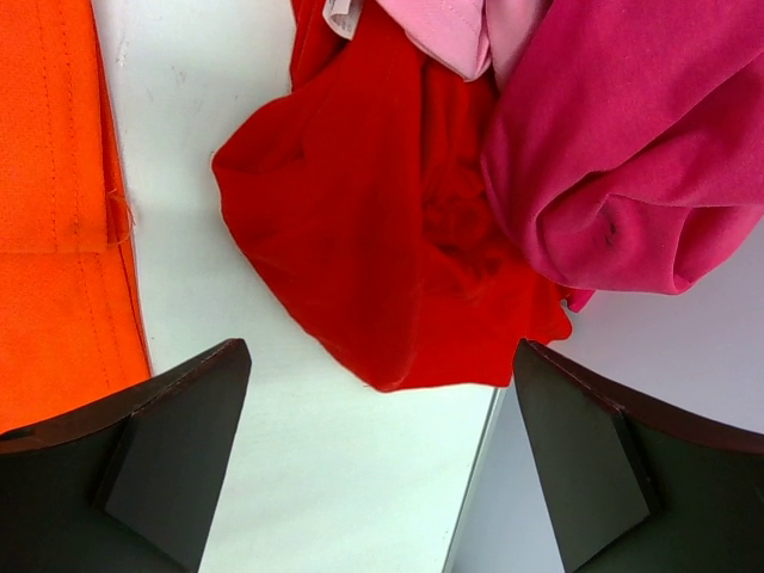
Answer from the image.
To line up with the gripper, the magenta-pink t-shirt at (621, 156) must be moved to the left in this image.
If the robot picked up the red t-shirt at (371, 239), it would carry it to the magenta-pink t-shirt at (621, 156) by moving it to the right in the frame.
